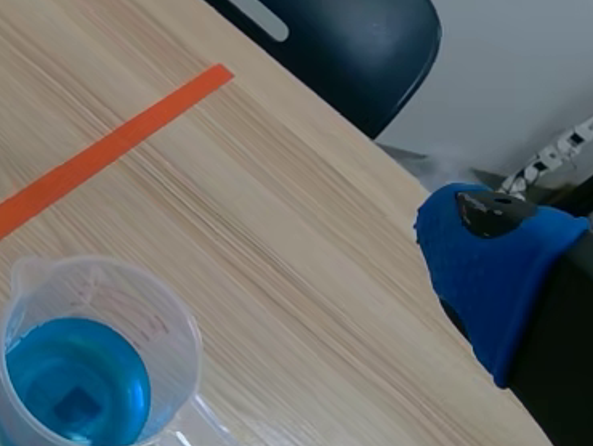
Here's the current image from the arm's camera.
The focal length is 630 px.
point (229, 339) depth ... 42.0 centimetres
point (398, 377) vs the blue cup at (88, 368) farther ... point (398, 377)
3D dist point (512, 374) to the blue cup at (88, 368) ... 28.2 centimetres
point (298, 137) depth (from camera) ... 57.4 centimetres
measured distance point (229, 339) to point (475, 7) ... 126.0 centimetres
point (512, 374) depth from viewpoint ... 10.3 centimetres
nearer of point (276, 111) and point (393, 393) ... point (393, 393)
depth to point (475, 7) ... 145.1 centimetres
